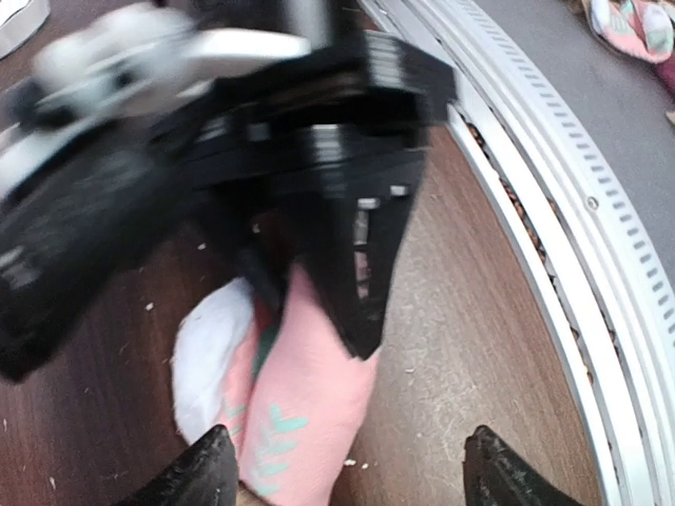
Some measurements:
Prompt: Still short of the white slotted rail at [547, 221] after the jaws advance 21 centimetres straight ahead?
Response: no

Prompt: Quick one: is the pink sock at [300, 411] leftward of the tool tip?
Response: yes

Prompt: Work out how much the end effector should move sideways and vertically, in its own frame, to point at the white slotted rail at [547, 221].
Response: right 12.5 centimetres, up 2.9 centimetres

